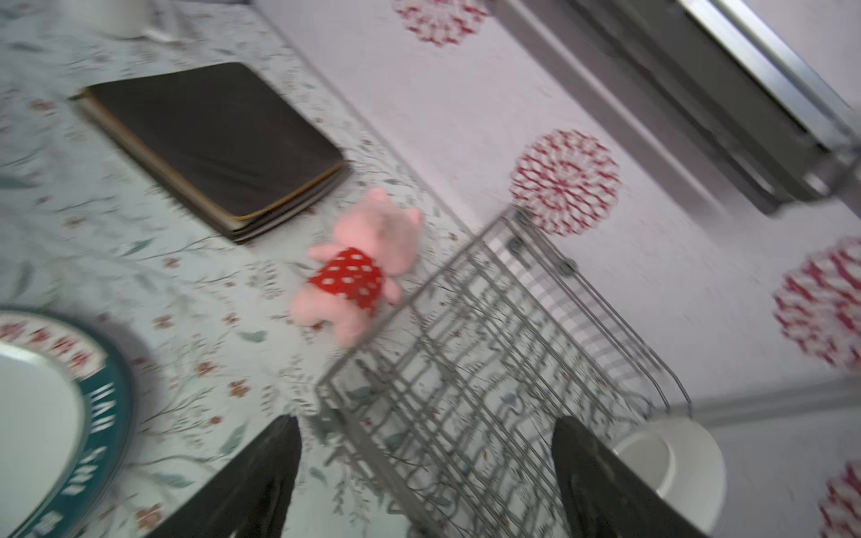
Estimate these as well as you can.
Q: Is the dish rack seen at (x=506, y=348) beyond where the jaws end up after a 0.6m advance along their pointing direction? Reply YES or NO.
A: NO
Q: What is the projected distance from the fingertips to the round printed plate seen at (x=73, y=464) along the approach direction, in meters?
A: 0.067m
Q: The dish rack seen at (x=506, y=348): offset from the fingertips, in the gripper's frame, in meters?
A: Right by 0.130m, down by 0.241m, forward by 0.304m
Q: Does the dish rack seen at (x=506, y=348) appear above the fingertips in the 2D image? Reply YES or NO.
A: YES
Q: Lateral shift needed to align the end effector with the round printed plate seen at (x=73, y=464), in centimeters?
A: Left by 24.1cm
